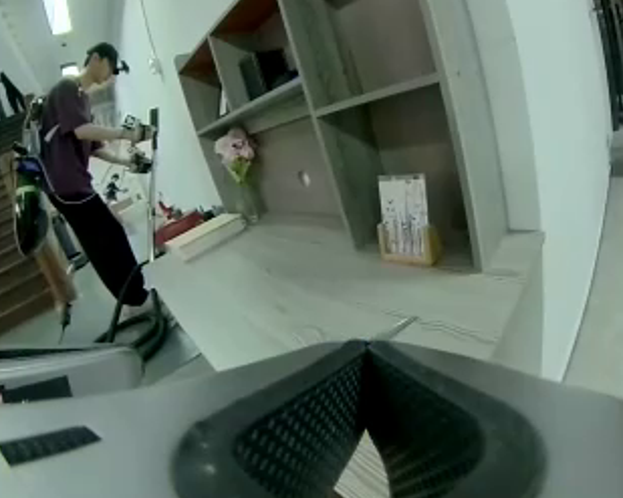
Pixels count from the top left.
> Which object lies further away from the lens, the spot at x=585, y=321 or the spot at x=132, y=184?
spot at x=132, y=184
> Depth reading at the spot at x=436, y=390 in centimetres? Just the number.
8
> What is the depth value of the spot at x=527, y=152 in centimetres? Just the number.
36
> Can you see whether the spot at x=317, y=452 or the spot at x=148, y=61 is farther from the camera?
spot at x=148, y=61
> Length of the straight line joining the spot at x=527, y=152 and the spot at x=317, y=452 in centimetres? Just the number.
46
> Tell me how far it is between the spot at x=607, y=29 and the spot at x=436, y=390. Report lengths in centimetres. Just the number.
335
